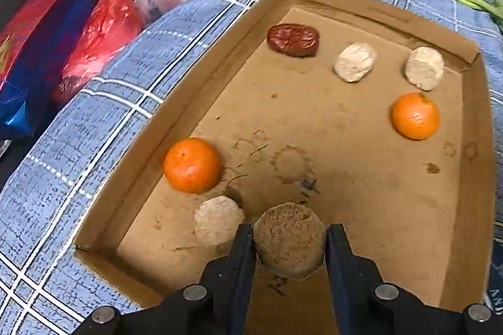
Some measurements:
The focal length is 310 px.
Would pushing the red date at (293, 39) to the left, as seen from the camera, move it toward the pale round chunk at (424, 64)?

No.

Reading the scene left to right like a line of text, which comes first, the round tan chunk at (288, 234) or the pale round chunk at (424, 64)?

The round tan chunk.

Which of the pale round chunk at (424, 64) or the round tan chunk at (288, 234) has the larger y coordinate if y increases downward in the image?

The round tan chunk.

